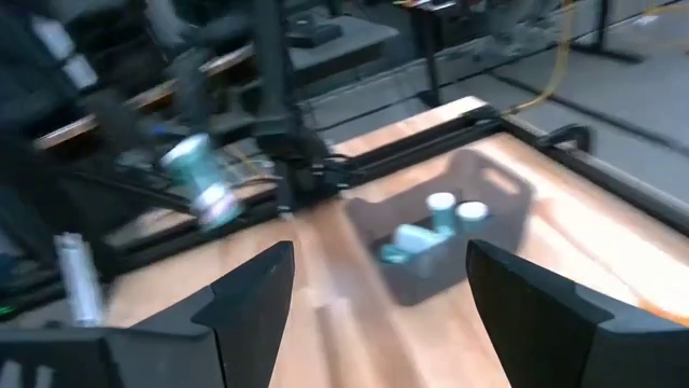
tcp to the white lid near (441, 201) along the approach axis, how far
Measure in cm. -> Approx. 30.2 cm.
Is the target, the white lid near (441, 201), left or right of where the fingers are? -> Right.
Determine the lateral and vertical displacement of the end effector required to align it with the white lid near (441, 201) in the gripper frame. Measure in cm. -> 9.8 cm right, then 10.3 cm down.
